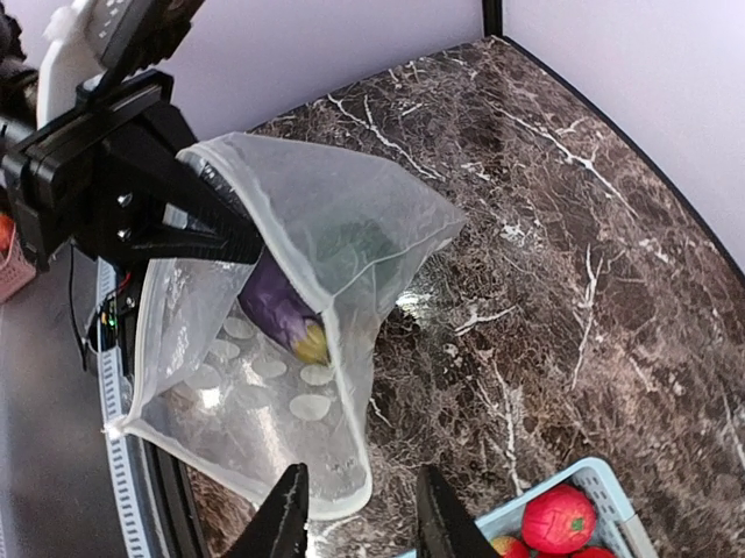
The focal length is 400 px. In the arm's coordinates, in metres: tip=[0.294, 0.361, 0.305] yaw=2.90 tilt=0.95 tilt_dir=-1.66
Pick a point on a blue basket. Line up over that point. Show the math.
Blue basket: at (619, 531)
Spot straight below the gripper: (427, 476)
Offset right in the image ≈ 0.167 m
Offset up in the image ≈ -0.071 m
Image right, in the arm's axes = (cos(yaw), sin(yaw)) = (cos(2.90), sin(2.90)) = (-0.971, 0.239)
Image up, in the arm's axes = (-sin(yaw), cos(yaw)) = (-0.239, -0.971)
Move = offset right * image right + offset up * image up = 0.167 * (-0.971, 0.239) + (-0.071) * (-0.239, -0.971) = (-0.145, 0.109) m
Goal = tip + move = (0.294, 0.361) + (-0.145, 0.109) = (0.149, 0.470) m
Distance to move = sqrt((-0.145)^2 + 0.109^2) = 0.181 m
Lined up before the move (within 0.02 m)? 0.181 >= 0.02, so no
